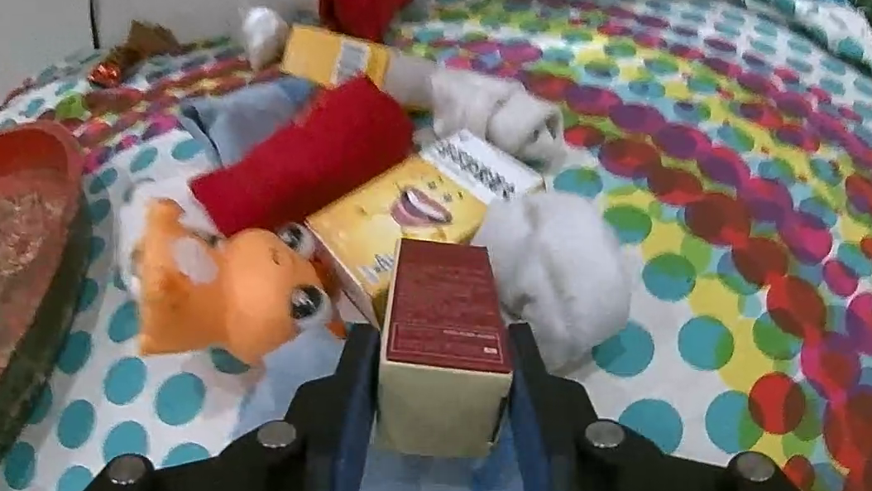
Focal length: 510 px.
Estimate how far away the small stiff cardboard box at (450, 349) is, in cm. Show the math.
Real size: about 2.5 cm
Edges: (381, 344), (507, 354)
Size in the image = sqrt((507 - 381)^2 + (354 - 344)^2) = 126 px
Depth = focal length * real size / size in the image = 510 * 2.5 / 126 = 10.1 cm
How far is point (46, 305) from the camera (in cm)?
17.7
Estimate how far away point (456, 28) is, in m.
0.376
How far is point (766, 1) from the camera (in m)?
0.359
